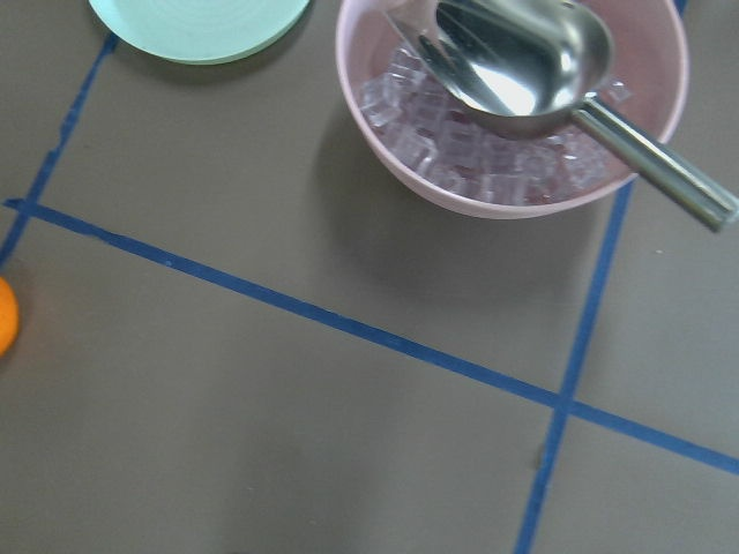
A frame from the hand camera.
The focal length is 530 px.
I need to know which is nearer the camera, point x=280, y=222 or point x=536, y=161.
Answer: Point x=536, y=161.
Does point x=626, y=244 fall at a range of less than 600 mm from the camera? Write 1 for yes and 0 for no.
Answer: 1
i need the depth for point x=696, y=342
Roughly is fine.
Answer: 368 mm.
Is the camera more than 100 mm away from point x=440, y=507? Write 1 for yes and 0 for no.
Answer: 1
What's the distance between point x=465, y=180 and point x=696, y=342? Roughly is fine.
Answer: 198 mm.
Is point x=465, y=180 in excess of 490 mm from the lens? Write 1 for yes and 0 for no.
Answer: 0
